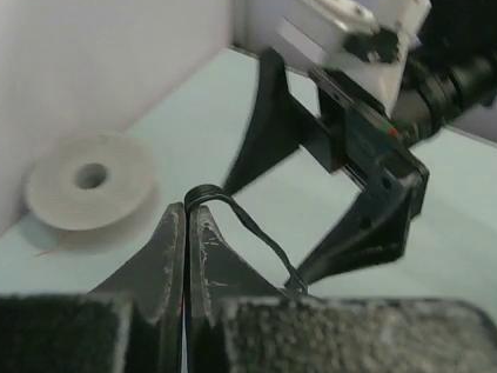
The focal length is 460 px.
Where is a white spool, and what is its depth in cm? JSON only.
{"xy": [94, 179], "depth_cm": 73.6}
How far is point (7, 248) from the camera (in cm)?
70.7
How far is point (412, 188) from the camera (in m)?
0.24
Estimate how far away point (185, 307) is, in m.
0.09
